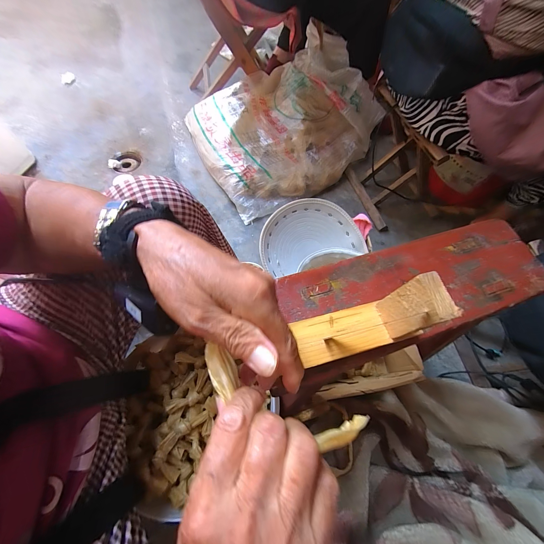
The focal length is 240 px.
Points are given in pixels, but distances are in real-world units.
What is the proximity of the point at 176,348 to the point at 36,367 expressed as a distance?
182mm

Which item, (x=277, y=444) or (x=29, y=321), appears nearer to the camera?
(x=277, y=444)

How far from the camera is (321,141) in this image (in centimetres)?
90.1

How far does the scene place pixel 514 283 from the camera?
1.016 feet

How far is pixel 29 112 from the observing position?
3.403 feet

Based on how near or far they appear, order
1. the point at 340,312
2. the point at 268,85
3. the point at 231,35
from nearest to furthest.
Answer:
the point at 340,312, the point at 231,35, the point at 268,85

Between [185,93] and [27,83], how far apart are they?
0.751 meters

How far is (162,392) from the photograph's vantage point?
38.5 cm

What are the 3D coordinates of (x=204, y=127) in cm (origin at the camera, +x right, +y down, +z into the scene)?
(-23.5, -49.9, 84.4)

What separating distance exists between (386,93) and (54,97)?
139.6 cm

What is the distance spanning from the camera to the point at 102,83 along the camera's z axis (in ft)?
3.764

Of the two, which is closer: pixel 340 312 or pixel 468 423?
pixel 340 312

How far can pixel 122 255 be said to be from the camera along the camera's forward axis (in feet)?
0.559

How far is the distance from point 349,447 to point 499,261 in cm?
41.2

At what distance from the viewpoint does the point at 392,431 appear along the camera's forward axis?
522mm

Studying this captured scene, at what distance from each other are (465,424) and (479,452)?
0.208 feet

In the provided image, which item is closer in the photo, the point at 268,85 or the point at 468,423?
the point at 468,423

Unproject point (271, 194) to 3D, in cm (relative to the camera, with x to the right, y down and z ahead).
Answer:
(-0.2, -26.4, 83.4)

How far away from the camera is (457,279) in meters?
0.308

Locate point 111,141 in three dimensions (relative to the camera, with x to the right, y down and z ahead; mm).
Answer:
(-670, -544, 1022)

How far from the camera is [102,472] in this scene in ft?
0.861

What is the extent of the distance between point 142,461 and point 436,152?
0.848 metres

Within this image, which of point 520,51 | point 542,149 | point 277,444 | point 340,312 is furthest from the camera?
point 542,149
